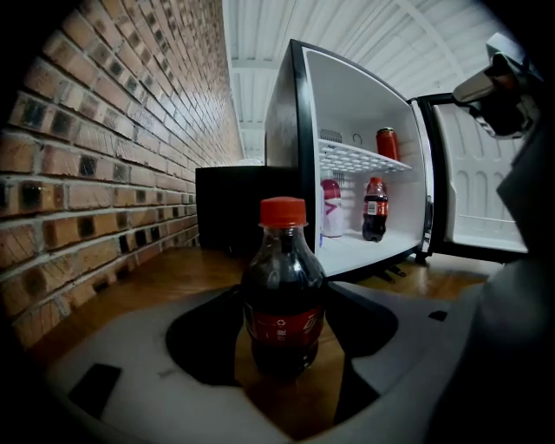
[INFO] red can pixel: 387,143
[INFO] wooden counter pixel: 173,269
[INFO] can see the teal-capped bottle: No
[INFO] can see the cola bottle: Yes
